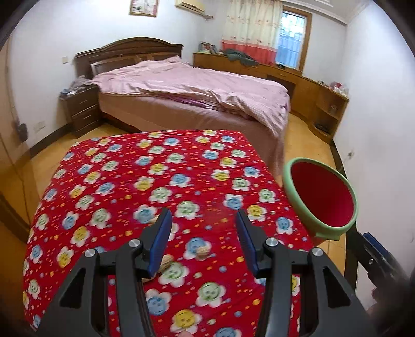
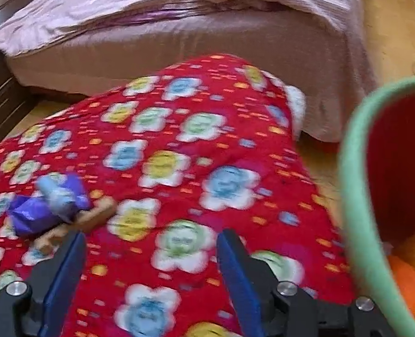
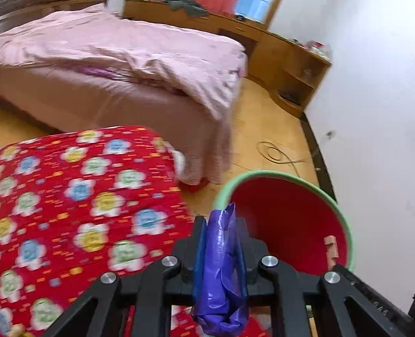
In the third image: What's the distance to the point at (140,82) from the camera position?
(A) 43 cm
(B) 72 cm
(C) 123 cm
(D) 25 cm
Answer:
B
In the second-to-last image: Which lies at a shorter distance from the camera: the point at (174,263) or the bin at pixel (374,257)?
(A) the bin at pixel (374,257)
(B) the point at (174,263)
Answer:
A
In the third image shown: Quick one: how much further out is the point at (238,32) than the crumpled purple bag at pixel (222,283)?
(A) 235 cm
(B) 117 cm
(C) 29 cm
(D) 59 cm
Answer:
A
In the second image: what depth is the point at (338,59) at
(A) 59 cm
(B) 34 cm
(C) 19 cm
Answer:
A
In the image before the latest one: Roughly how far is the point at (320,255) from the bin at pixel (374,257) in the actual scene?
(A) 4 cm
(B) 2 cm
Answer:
A
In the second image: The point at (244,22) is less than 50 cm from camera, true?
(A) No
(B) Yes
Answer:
A
